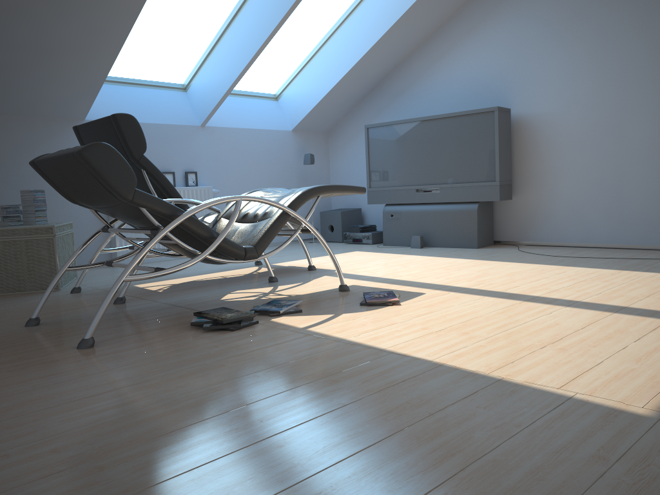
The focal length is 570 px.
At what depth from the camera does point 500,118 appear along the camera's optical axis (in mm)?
5797

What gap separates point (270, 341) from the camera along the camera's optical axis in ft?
8.52

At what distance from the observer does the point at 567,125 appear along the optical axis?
5.68 m

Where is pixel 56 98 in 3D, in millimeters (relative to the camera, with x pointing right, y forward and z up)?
(-2531, 5287, 1374)

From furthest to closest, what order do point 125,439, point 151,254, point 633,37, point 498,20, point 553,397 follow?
1. point 498,20
2. point 633,37
3. point 151,254
4. point 553,397
5. point 125,439

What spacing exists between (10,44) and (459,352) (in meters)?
4.26

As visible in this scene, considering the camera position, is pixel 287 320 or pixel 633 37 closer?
pixel 287 320

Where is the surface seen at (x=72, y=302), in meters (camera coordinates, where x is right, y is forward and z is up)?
(-1.75, 3.88, -0.37)

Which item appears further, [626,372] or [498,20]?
[498,20]

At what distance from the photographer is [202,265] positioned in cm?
565

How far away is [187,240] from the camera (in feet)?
10.6

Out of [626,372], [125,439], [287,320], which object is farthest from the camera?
[287,320]

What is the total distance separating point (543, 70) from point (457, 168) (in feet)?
4.20

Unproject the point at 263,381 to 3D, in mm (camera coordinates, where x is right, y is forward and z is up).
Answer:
(-239, 2052, -480)

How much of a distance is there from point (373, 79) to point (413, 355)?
18.1 feet

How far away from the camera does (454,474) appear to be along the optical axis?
1.33 meters

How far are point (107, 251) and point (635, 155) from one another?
470 centimetres

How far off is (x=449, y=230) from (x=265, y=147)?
263 cm

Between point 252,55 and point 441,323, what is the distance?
4.05 metres

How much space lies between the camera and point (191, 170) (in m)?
6.58

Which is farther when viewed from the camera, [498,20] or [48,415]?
[498,20]

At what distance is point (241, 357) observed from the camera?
2.37 m

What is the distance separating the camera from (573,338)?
2425mm
